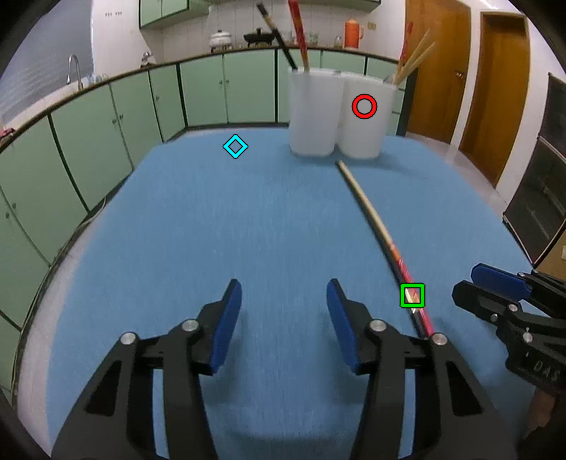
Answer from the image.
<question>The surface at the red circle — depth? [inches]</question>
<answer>approximately 9.7 inches</answer>
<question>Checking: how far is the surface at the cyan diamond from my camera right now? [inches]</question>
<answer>approximately 12.9 inches</answer>
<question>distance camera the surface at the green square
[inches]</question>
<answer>approximately 5.5 inches</answer>
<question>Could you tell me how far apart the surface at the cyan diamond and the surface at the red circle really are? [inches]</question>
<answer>approximately 8.2 inches</answer>
